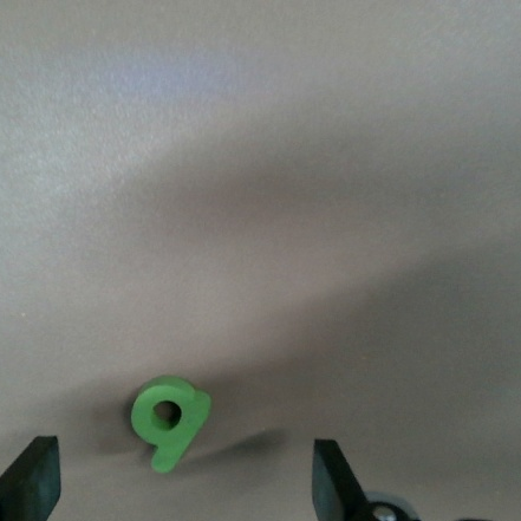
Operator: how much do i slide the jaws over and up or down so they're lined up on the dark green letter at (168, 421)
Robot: left by 8 mm / up by 11 mm
